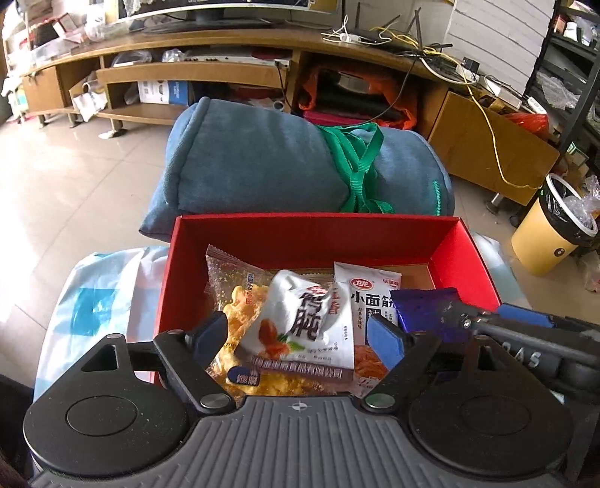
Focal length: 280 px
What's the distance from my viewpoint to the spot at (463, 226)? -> 26.0 cm
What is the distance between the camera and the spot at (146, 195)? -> 71.2 cm
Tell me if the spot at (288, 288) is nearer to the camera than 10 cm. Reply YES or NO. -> NO
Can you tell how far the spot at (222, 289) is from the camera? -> 18.8 cm
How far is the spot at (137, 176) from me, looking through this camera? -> 75.8 cm
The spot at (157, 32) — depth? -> 66.9 cm
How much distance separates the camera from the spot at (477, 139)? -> 61.8 cm
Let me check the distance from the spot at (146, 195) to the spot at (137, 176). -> 11.4 cm
